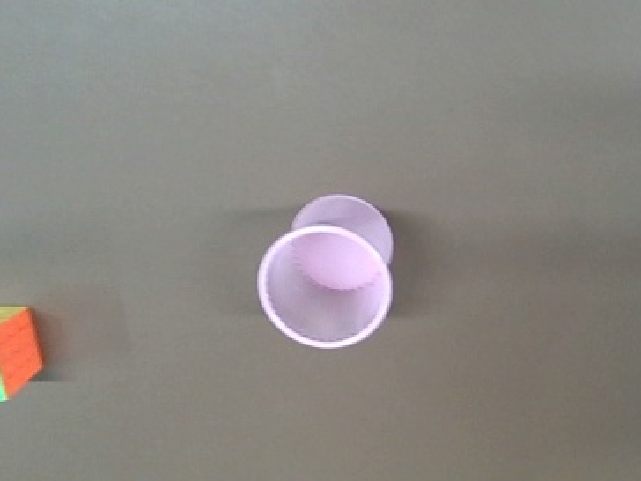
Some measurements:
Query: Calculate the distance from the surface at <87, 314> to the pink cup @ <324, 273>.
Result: 0.213 meters.
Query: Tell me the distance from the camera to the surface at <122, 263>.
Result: 0.597 meters.
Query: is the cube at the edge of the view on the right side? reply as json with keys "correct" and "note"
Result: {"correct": false, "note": "the cube is at the left edge, not the right"}
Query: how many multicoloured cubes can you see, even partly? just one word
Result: one
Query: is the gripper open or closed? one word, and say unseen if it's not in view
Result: unseen
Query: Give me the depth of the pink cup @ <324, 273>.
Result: 0.564 meters.
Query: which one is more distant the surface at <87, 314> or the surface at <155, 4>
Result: The surface at <87, 314>.
